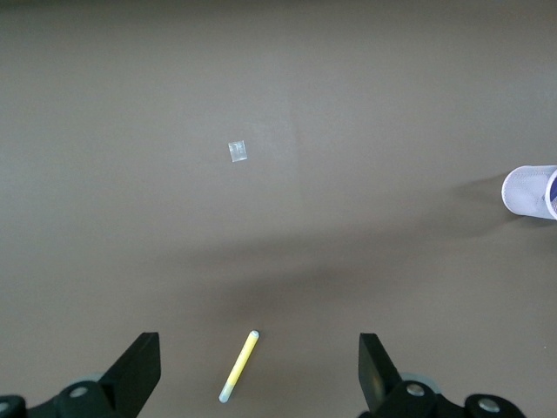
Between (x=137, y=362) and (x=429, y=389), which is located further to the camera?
(x=137, y=362)

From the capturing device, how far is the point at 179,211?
1.758 ft

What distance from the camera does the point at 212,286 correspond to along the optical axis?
1.805ft

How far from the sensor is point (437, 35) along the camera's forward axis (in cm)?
51.9

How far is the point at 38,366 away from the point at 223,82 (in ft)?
1.819

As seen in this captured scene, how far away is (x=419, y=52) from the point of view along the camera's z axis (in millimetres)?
522

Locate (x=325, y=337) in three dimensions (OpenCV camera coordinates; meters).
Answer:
(0.074, 0.209, 0.565)

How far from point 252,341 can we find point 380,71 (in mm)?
477

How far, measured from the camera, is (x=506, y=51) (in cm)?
52.5

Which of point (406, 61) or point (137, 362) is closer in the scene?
point (137, 362)

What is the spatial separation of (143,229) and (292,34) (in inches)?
15.10

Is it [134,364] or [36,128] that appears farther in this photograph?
[36,128]

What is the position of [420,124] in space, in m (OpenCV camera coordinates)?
(0.222, -0.141, 0.534)

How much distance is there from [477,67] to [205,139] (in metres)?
0.442

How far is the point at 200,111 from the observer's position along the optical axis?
521 millimetres

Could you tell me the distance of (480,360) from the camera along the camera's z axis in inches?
22.79

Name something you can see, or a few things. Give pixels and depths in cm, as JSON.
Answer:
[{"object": "small pale scrap", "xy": [237, 152], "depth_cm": 52.9}]

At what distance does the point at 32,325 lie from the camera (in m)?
0.548
